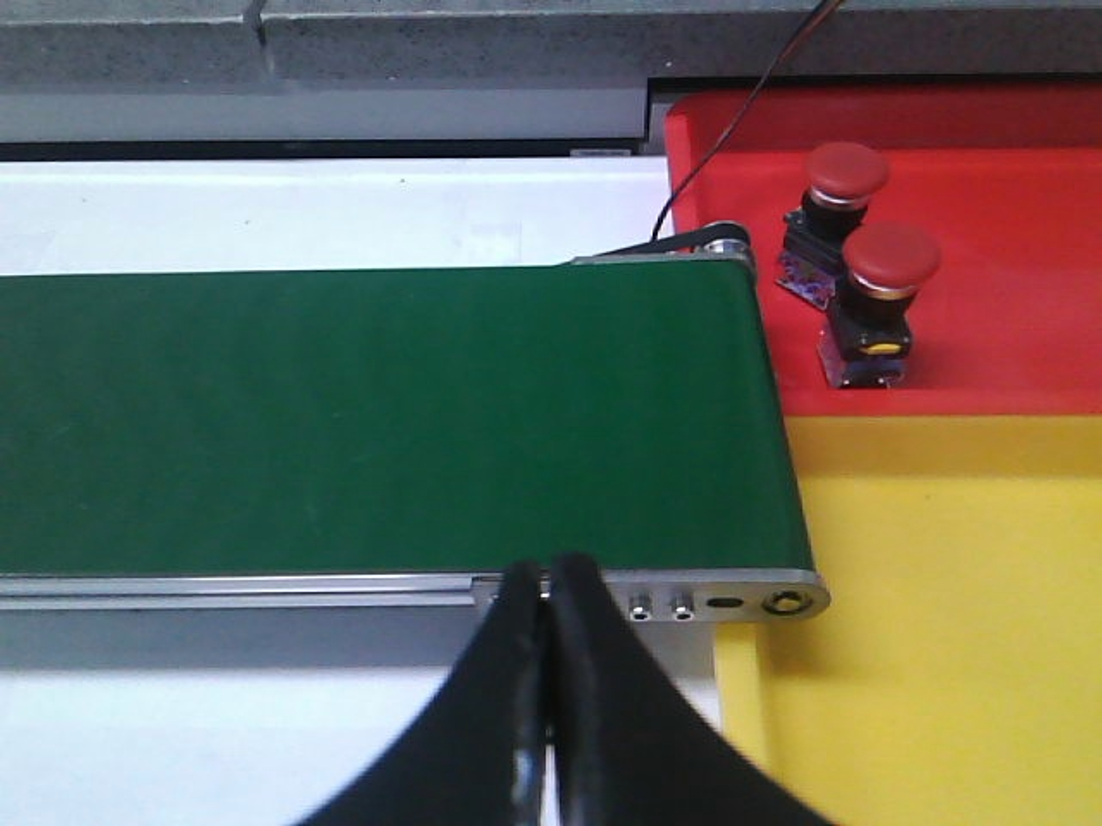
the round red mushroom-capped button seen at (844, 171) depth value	392 mm
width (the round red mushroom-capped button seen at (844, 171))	36 mm
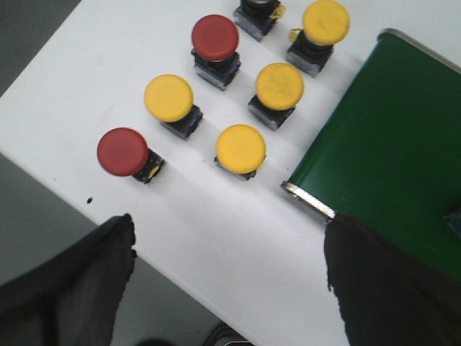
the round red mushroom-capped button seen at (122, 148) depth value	268 mm
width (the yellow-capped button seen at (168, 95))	37 mm
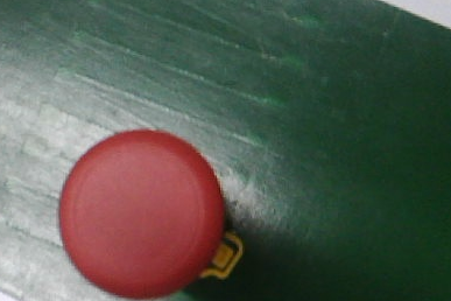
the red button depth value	108 mm
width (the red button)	32 mm
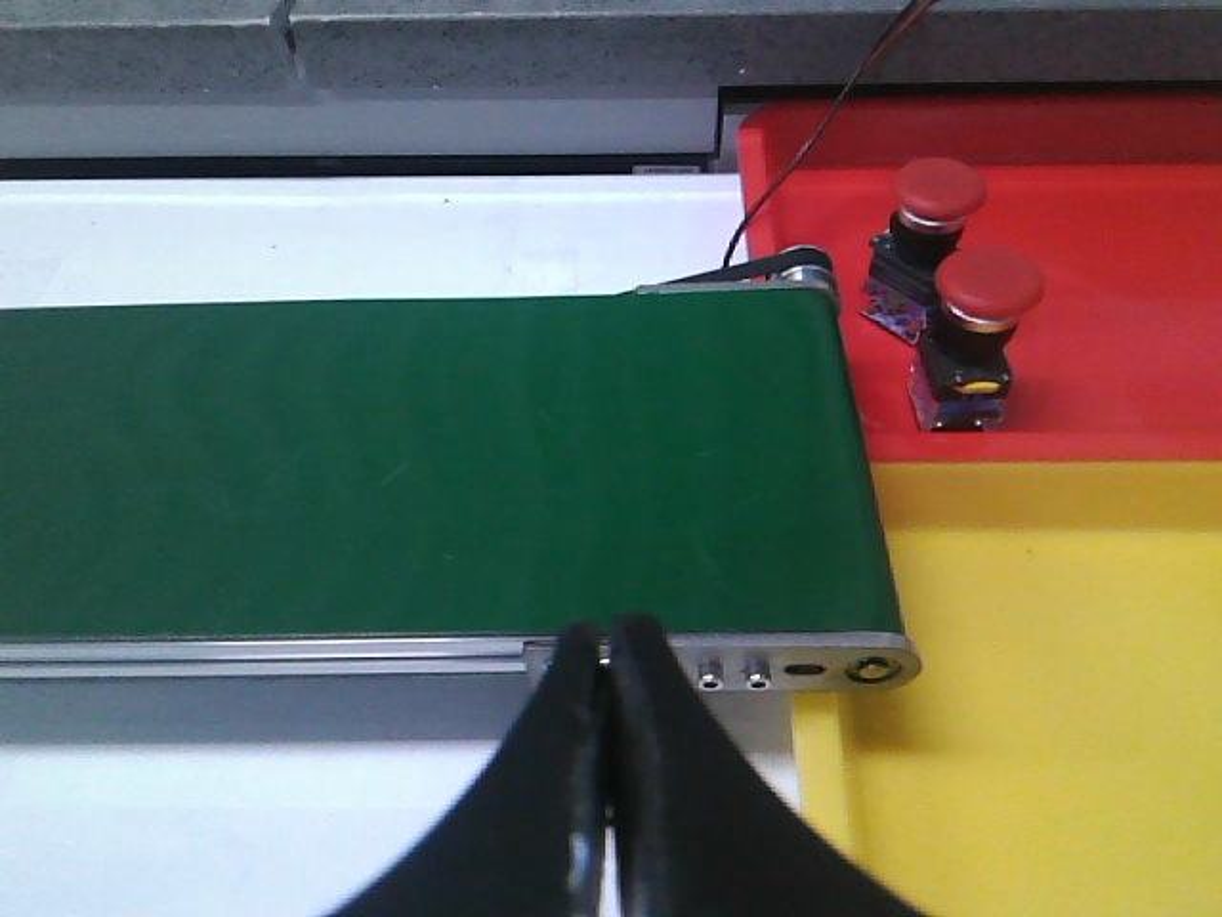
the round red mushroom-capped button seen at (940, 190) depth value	391 mm
